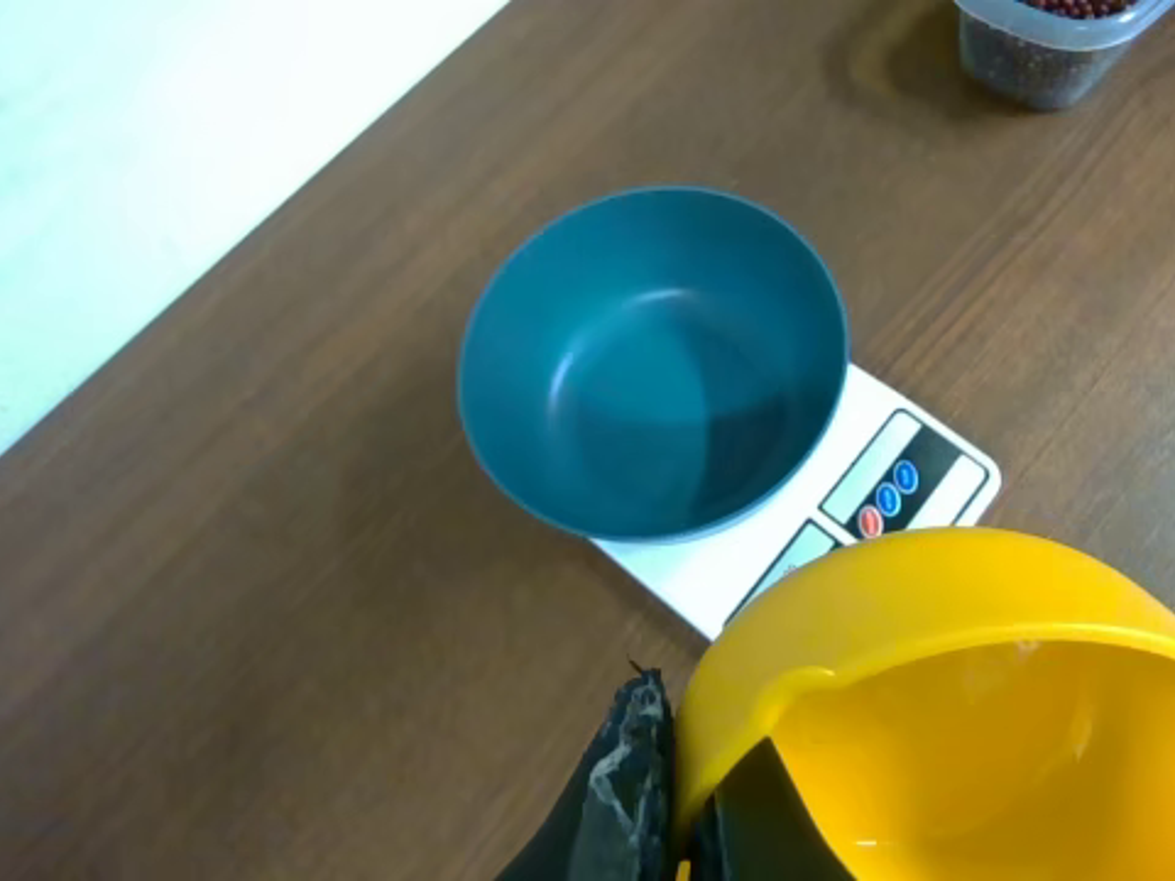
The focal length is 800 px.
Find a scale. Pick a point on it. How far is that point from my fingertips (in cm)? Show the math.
Where the fingertips would meet: at (693, 723), depth ≈ 9.5 cm
Scale: at (892, 475), depth ≈ 38.6 cm
Forward = object depth - fingertip depth = 38.6 - 9.5 = 29.1 cm
Right of the fingertips ≈ 9.3 cm
Down from the fingertips ≈ -1.7 cm
Total distance = sqrt(forward^2 + right^2 + down^2) = sqrt(29.1^2 + 9.3^2 + (-1.7)^2) = 30.6 cm
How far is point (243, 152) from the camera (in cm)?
50.4
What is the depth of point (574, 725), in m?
0.380
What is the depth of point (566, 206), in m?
0.505
